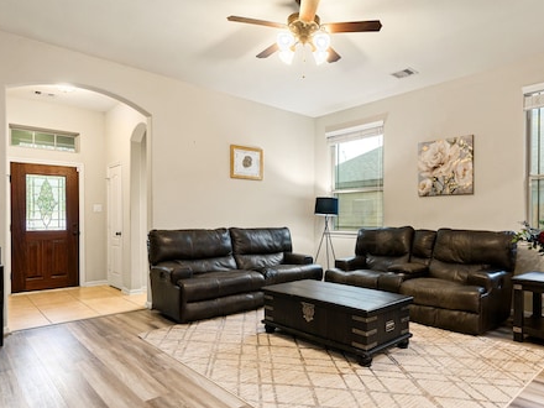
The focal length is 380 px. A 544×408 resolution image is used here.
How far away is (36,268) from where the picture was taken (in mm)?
6156

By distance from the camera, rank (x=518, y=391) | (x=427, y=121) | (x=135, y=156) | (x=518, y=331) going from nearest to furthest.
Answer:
(x=518, y=391) → (x=518, y=331) → (x=427, y=121) → (x=135, y=156)

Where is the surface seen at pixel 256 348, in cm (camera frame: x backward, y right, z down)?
(-326, -12, 126)

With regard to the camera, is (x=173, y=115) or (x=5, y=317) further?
(x=173, y=115)

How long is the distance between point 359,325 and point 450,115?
3268mm

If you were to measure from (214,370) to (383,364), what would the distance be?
1293 millimetres

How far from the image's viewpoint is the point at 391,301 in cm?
302

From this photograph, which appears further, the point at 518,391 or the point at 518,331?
the point at 518,331

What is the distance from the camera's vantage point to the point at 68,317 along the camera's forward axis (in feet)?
14.8

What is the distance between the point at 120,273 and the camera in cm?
622

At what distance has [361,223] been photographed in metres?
5.93

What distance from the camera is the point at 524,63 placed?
4.01 m

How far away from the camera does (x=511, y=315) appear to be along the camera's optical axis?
3.91 metres

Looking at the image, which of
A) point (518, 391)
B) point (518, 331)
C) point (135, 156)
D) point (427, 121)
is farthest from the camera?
point (135, 156)

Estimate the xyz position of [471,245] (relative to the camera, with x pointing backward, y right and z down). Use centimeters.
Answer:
(-408, 228, 47)

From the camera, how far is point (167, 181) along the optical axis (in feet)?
16.4

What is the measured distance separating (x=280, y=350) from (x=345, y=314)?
683 millimetres

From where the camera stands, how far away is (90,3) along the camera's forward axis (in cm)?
333

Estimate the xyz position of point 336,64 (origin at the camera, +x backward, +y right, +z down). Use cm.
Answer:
(-438, 77, -161)

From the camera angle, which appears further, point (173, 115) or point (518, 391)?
point (173, 115)

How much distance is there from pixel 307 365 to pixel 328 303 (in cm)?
50

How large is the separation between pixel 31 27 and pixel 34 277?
389 cm

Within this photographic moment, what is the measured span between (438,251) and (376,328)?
201 centimetres
